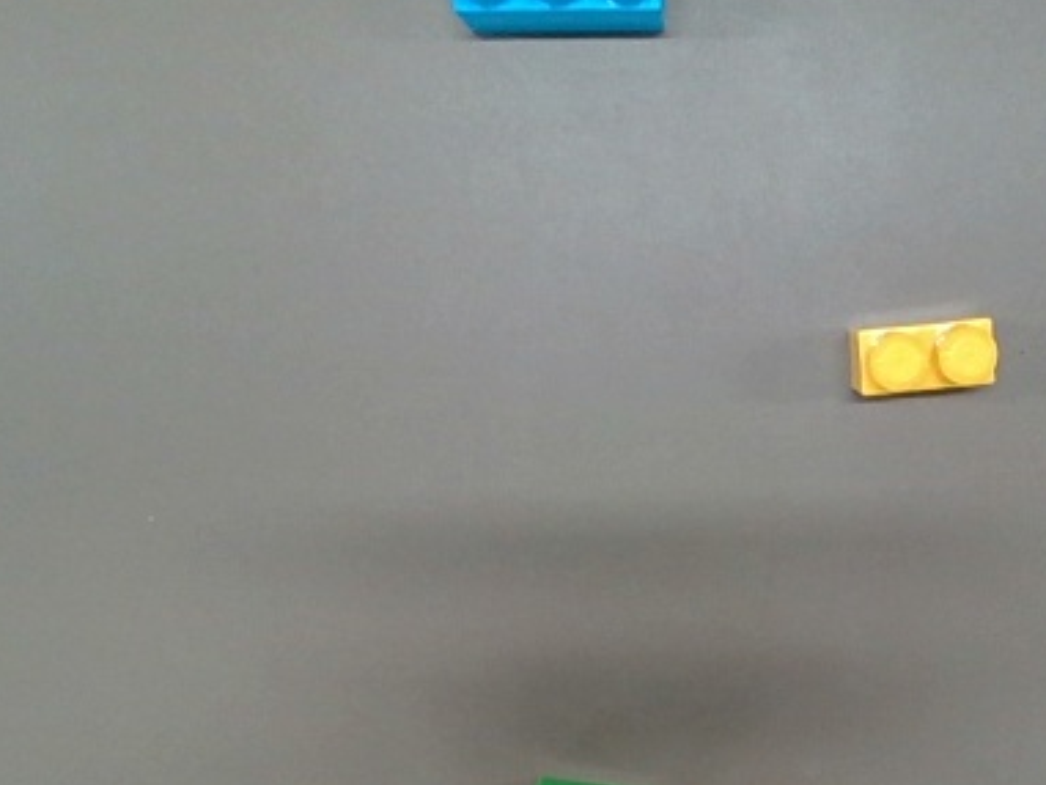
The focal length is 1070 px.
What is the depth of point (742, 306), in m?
0.528
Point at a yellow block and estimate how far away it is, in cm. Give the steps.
Position in the image: (929, 355)
Edges: (853, 364), (995, 350)
Size in pixels = √((995 − 853)² + (364 − 350)²) = 143 px
True size ≈ 6.4 cm
Depth = focal length × true size / size in pixels = 1070 × 6.4 / 143 = 47.9 cm
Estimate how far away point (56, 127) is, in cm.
52.3
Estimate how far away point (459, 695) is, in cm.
57.4
